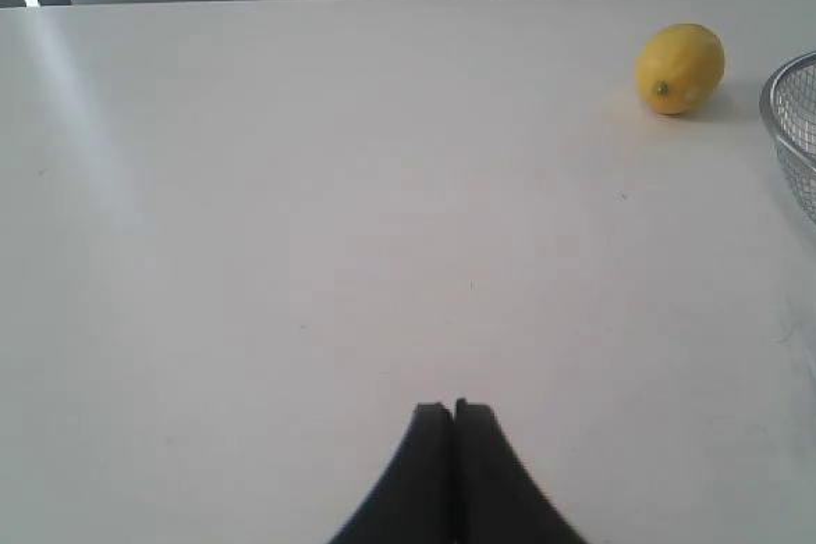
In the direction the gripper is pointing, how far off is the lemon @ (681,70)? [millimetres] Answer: 374 millimetres ahead.
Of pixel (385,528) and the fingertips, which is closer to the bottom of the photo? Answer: Pixel (385,528) is closer to the bottom edge than the fingertips.
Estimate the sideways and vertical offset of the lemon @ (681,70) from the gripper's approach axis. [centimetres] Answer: The gripper should go 16 centimetres right and 4 centimetres up.
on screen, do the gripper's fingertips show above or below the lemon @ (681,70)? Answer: In the photo, the gripper's fingertips are below the lemon @ (681,70).
